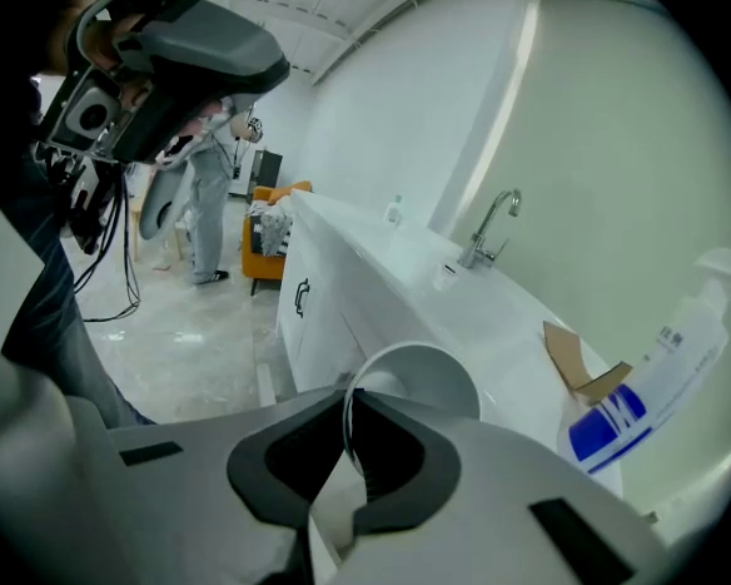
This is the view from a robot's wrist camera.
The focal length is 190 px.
Q1. From this vantage point, how far off is the black handle near (303, 300)? No need to be exact.
A1. roughly 59 centimetres

Q2. From this vantage point, how far off is the cup near (421, 385)? No need to be exact.
A2. roughly 13 centimetres

Q3. From this vantage point, how far off is point (367, 137)? No need to be exact.
A3. roughly 117 centimetres

Q4. From this vantage point, how far off is point (282, 140)? No need to be exact.
A4. roughly 303 centimetres

Q5. From this vantage point, how far off is point (398, 155)? No need to be exact.
A5. roughly 92 centimetres

Q6. From this vantage point, how far off is point (382, 173)? No need to be exact.
A6. roughly 103 centimetres

Q7. i need the depth for point (490, 398)
No need to be exact.
A7. roughly 12 centimetres

Q8. Roughly how far is the cup near (421, 385) from the black handle near (303, 300) in the actual scene? No need to be exact.
A8. roughly 52 centimetres

